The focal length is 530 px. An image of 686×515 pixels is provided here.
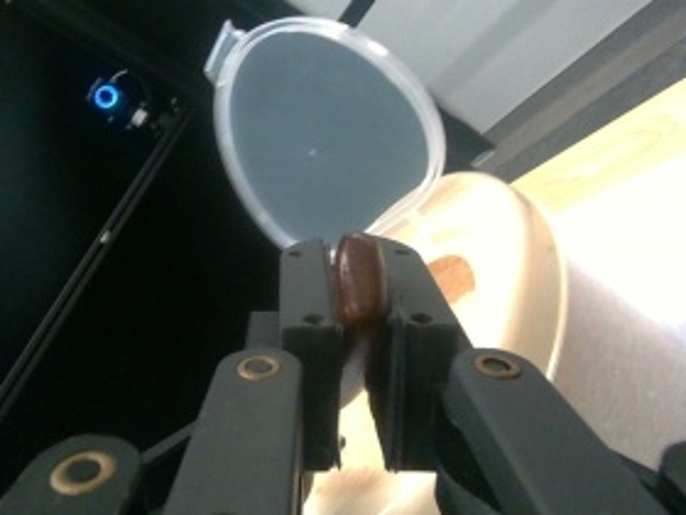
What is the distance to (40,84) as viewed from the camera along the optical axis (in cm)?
129.7

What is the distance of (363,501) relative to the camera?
0.647 feet

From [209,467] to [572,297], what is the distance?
19.4 centimetres

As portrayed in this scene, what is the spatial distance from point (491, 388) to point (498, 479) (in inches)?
0.47

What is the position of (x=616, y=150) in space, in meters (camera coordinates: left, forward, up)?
(-0.225, 0.459, 0.088)

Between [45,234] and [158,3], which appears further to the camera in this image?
[158,3]

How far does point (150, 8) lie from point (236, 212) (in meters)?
0.608

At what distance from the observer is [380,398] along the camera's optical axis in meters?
0.088

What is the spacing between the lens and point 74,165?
1280 mm

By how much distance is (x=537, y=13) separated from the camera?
1731mm

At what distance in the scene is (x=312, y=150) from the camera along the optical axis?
0.303 metres

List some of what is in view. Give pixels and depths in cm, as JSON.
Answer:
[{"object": "lid", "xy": [327, 131], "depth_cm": 28.6}]

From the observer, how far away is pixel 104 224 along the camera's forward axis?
1267 mm

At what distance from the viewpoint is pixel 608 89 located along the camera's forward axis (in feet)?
5.636

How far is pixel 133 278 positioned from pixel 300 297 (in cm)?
128.4

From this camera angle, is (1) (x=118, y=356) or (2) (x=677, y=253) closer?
(2) (x=677, y=253)

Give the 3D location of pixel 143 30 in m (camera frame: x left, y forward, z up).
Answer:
(0.567, 1.458, 0.644)

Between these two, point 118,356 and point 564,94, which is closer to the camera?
point 118,356
